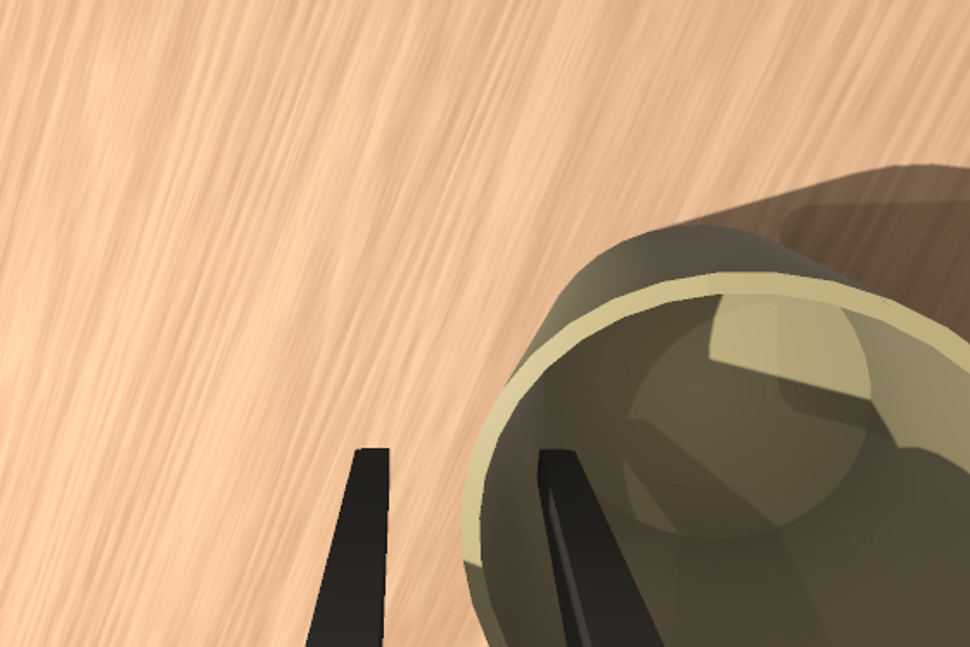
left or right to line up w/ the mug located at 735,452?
right
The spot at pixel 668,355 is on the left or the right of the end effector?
right
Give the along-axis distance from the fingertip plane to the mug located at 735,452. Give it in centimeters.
3.5 centimeters
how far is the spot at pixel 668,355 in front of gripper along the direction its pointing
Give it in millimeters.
47 millimeters
